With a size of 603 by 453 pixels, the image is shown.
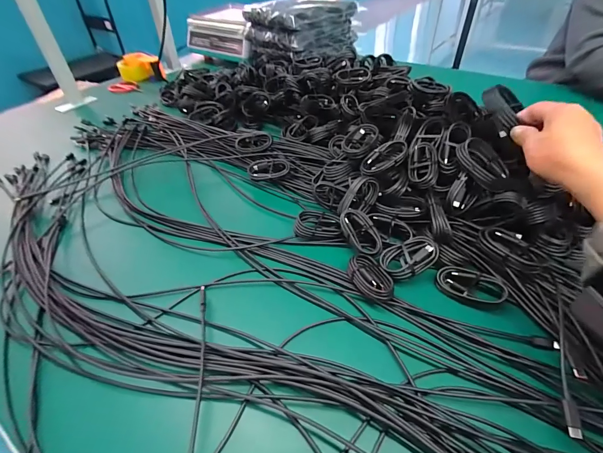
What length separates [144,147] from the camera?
67.3 centimetres

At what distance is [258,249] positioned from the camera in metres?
0.450

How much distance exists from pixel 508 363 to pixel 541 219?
20.7 centimetres

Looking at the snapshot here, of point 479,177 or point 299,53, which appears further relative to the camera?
point 299,53

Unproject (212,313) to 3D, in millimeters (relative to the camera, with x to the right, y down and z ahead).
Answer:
(-109, 107, 396)

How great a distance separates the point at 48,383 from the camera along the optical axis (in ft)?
1.052

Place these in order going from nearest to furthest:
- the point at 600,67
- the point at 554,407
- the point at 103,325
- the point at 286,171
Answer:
the point at 554,407, the point at 103,325, the point at 286,171, the point at 600,67

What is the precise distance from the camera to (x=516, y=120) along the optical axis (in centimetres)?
37.5

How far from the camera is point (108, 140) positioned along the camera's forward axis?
68.6 cm

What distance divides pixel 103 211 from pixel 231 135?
0.910ft

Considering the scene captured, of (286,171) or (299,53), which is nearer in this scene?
(286,171)

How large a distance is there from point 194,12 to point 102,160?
2.576 ft

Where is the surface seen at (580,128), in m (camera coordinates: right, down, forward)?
(0.269, -0.095, 0.310)

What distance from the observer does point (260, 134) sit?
62.7cm

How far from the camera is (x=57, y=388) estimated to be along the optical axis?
32.0 cm

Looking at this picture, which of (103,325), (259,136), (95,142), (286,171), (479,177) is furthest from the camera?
(95,142)

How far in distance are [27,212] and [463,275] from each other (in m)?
0.662

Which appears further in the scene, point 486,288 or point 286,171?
point 286,171

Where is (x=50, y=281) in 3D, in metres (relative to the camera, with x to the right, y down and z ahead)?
(-0.309, 0.068, 0.396)

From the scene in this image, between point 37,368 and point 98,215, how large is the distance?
0.275 m

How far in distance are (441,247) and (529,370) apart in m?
0.156

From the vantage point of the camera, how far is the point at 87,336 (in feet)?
1.147

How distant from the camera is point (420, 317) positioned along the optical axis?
0.371 metres
